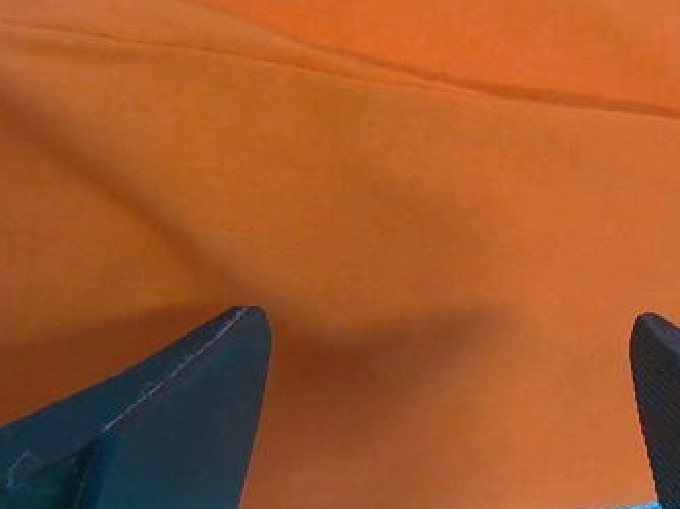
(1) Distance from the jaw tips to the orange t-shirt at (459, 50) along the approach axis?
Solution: 2.8 inches
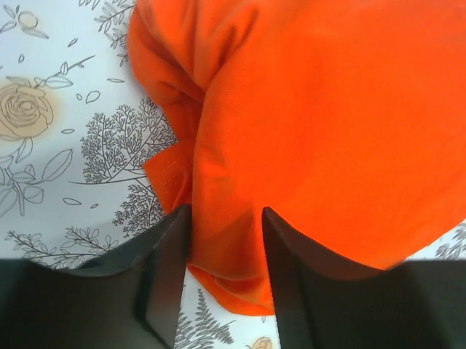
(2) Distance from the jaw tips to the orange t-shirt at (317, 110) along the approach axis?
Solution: 2.8 inches
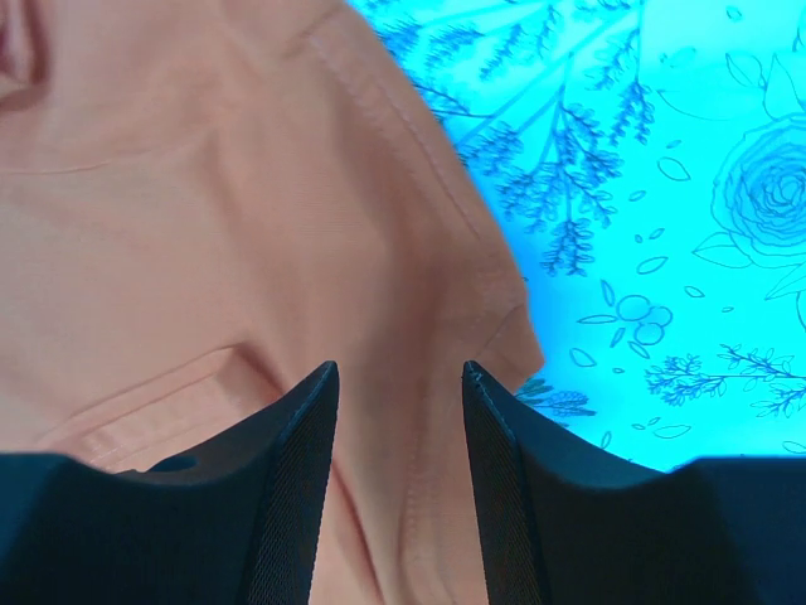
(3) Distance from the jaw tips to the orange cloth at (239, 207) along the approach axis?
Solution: 2.2 inches
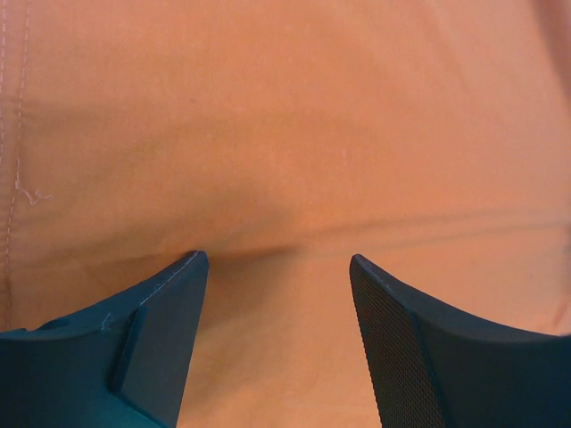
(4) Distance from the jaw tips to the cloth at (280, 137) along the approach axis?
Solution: 2.1 inches
